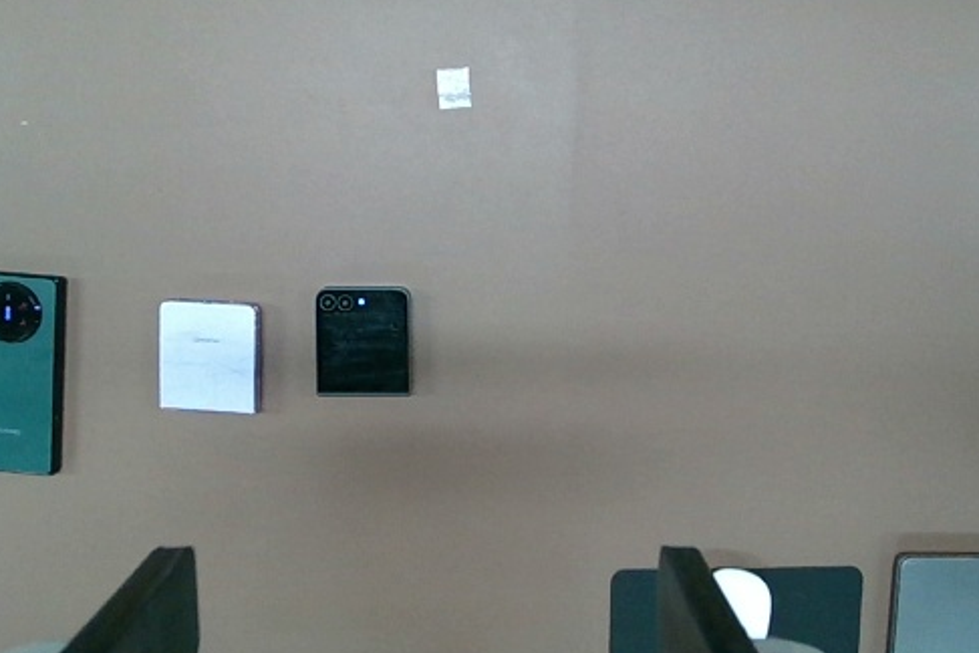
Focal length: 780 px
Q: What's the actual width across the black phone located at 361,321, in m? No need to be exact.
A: 0.07 meters
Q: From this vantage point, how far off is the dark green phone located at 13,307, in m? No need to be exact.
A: 0.59 meters
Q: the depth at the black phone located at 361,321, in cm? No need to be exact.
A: 60 centimeters
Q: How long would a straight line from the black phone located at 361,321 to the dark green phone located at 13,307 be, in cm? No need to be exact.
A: 26 centimeters
